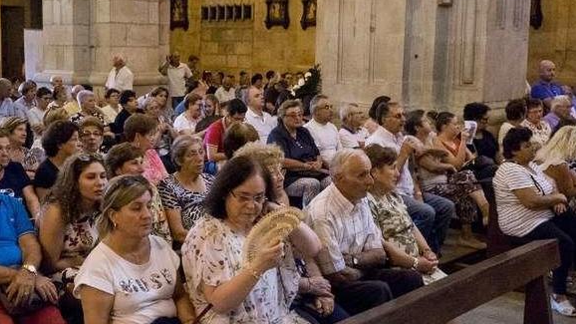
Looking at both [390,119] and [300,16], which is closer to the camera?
[390,119]

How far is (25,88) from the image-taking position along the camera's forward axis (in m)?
8.05

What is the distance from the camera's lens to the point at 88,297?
2644mm

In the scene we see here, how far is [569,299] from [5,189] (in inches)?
150

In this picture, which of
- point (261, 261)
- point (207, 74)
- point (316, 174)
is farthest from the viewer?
point (207, 74)

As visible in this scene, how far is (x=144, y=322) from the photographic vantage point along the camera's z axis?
2737 millimetres

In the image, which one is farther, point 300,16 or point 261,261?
point 300,16

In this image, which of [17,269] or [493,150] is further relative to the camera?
[493,150]

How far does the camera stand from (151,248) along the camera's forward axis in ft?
9.49

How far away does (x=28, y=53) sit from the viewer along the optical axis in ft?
35.9

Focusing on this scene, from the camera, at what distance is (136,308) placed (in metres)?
2.74

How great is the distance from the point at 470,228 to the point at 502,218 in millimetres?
1451

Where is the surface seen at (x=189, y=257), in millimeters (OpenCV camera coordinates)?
(-393, 383, 2872)

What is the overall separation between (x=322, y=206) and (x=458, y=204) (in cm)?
286

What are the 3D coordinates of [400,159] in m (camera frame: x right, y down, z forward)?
(0.81, -0.02, 5.31)

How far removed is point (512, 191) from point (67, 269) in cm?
301

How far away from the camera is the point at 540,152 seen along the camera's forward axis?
5.53 metres

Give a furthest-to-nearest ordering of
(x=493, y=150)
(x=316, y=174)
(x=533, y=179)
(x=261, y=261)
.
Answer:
(x=493, y=150) > (x=316, y=174) > (x=533, y=179) > (x=261, y=261)

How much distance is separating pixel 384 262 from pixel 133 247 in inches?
58.5

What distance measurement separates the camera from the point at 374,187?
13.1ft

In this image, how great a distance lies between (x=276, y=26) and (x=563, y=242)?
1151 centimetres

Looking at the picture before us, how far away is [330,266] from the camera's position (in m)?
3.49

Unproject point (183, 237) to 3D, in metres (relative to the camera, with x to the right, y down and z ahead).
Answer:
(-0.56, 0.41, 3.87)
